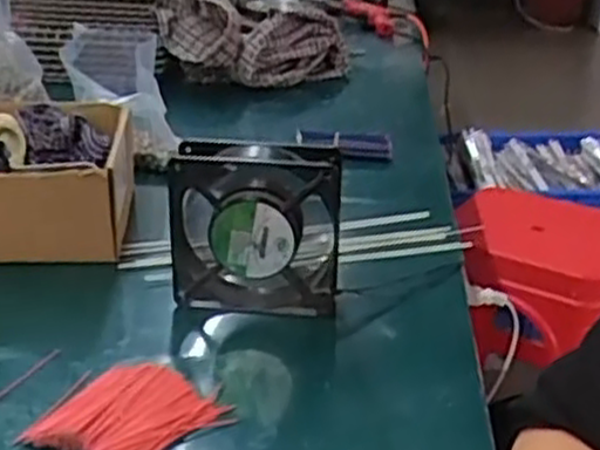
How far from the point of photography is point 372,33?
166.7cm

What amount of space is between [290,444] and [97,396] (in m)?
0.119

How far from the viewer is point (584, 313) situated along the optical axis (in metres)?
1.330

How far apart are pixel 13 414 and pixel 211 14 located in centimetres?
82.8

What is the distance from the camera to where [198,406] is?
0.533 metres

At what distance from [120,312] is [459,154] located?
159.9cm

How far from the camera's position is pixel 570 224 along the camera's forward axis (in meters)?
1.488

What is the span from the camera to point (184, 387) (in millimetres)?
543

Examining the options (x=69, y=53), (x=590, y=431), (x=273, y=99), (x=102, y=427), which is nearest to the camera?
(x=590, y=431)

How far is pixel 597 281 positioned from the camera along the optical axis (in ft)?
4.403

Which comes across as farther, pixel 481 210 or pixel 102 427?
pixel 481 210

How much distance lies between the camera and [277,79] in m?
1.234

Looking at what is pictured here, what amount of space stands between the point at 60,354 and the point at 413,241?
0.322 m

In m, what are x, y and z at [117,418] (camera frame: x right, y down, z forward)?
(-0.106, 0.113, 0.504)

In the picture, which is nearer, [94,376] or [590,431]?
[590,431]

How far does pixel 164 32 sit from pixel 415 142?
41.7 cm

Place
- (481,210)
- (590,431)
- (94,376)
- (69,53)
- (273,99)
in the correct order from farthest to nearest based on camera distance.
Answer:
(481,210) > (273,99) > (69,53) > (94,376) > (590,431)

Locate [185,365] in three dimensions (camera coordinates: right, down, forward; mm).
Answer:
(-76, 93, 579)

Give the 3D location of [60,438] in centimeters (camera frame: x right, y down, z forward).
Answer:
(-13.6, 12.2, 49.2)

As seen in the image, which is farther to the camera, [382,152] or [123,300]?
[382,152]

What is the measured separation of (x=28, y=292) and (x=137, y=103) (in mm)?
228

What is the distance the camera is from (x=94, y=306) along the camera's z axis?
2.098ft

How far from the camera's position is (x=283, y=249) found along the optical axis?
0.621 metres
